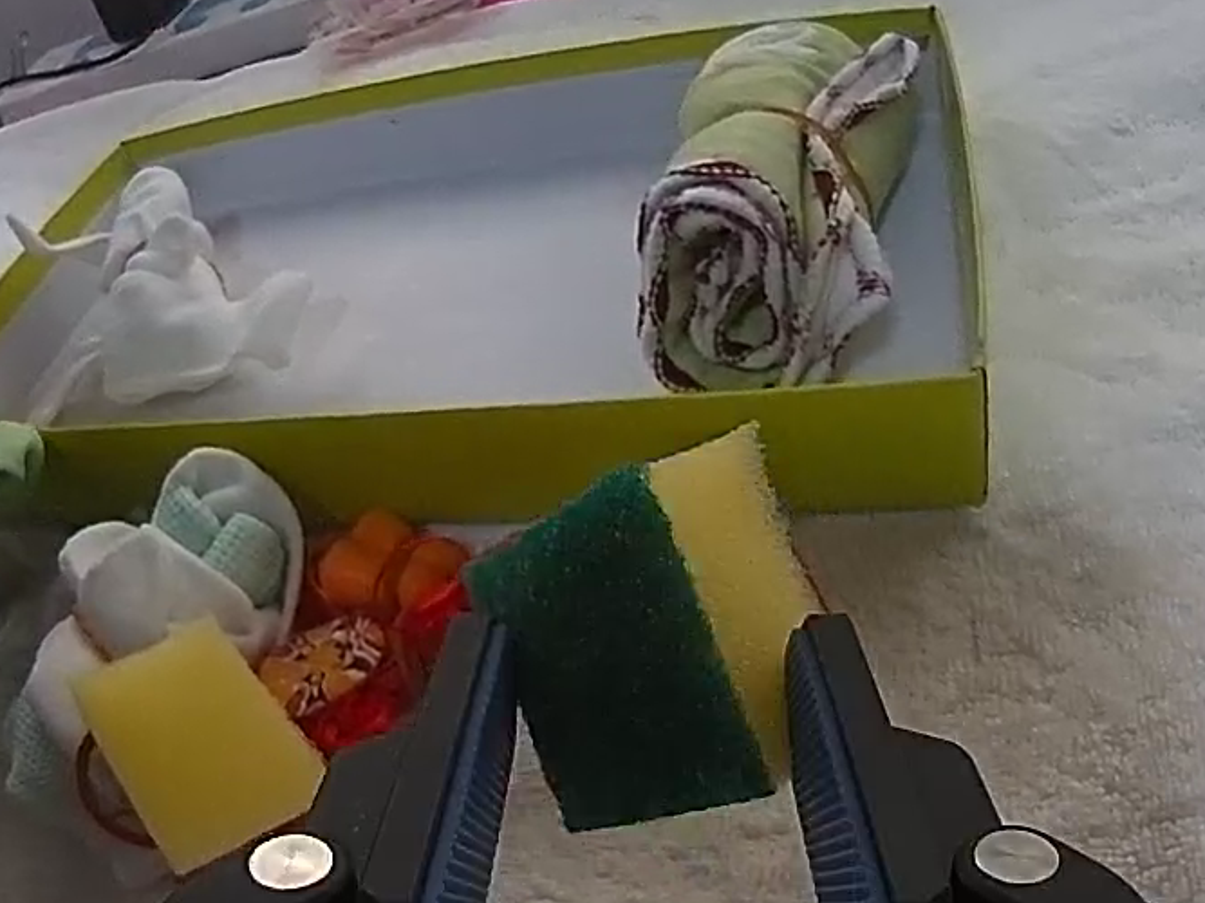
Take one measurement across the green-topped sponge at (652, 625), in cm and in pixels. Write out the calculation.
Real size ≈ 3.5 cm
Edge pixels: (600, 479), (716, 804)
Size in the image = √((716 − 600)² + (804 − 479)²) = 345 px
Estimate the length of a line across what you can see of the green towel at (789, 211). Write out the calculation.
Real size ≈ 4.4 cm
Edge pixels: (650, 190), (875, 225)
Size in the image = √((875 − 650)² + (225 − 190)²) = 228 px
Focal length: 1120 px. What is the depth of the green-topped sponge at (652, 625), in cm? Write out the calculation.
Depth = focal length × real size / size in the image = 1120 × 3.5 / 345 = 11.4 cm
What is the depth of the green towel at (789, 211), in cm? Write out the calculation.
Depth = focal length × real size / size in the image = 1120 × 4.4 / 228 = 21.6 cm
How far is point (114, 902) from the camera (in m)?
0.176
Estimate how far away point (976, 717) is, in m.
0.168
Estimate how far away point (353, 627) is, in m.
0.199
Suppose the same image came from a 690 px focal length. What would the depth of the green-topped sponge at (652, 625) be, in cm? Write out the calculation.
Depth = focal length × real size / size in the image = 690 × 3.5 / 345 = 7.0 cm
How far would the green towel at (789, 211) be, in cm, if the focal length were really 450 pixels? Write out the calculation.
Depth = focal length × real size / size in the image = 450 × 4.4 / 228 = 8.7 cm
